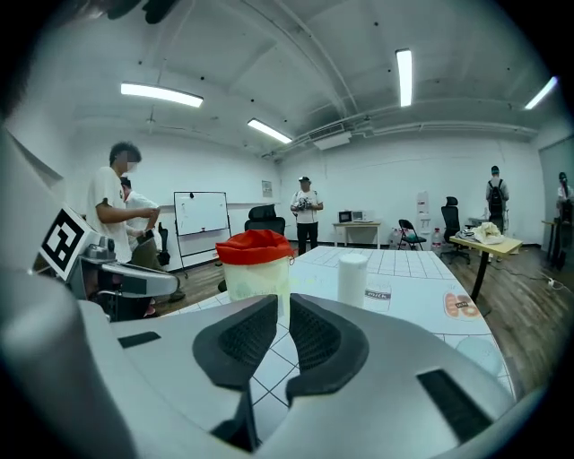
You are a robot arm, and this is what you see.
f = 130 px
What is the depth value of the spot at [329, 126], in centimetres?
Maybe 273.3 cm.

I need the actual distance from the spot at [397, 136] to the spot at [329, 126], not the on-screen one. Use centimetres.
They're about 175.2 cm apart.

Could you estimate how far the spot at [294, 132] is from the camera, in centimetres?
Depth: 351.8 cm.

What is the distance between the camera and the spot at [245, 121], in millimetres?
The camera is 2743 mm from the spot at [245, 121].

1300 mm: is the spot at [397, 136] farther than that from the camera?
yes

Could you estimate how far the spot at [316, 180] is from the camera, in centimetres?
Its depth is about 404.2 cm.

